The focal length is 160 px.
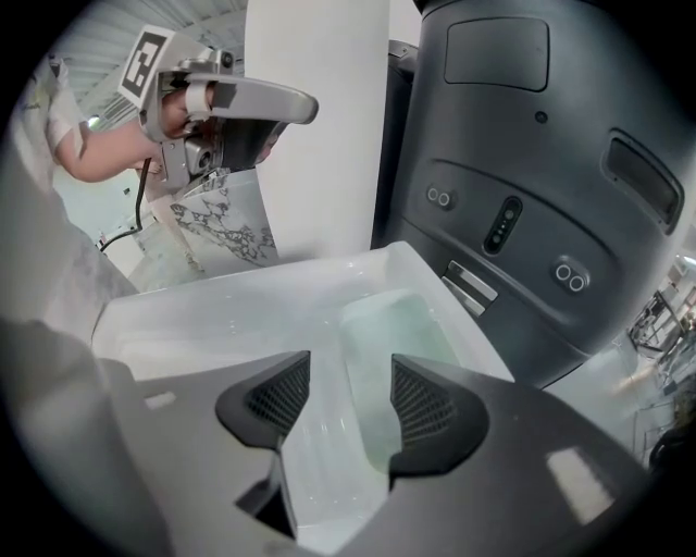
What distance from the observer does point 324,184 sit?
0.297 meters

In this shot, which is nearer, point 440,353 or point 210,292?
point 440,353

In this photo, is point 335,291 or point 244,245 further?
point 244,245

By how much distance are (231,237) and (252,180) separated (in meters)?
0.251

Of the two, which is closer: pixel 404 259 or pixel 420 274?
pixel 420 274

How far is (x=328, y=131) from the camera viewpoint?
232 mm

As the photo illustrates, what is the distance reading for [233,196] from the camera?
0.461 meters

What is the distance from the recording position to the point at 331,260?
0.186 m

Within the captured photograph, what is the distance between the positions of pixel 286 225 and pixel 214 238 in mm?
461

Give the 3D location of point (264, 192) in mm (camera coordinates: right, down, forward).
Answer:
(-163, -157, 269)

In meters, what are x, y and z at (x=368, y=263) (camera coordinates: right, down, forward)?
(0.020, -0.013, 0.189)

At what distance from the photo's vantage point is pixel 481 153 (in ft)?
0.531

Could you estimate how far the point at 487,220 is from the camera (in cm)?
19.3

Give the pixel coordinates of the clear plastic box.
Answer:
(398, 342)

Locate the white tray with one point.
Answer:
[196, 327]

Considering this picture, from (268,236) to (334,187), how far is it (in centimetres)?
42.4

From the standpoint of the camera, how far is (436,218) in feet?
0.891

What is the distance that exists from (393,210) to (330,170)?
0.572 ft

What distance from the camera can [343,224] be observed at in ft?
1.217
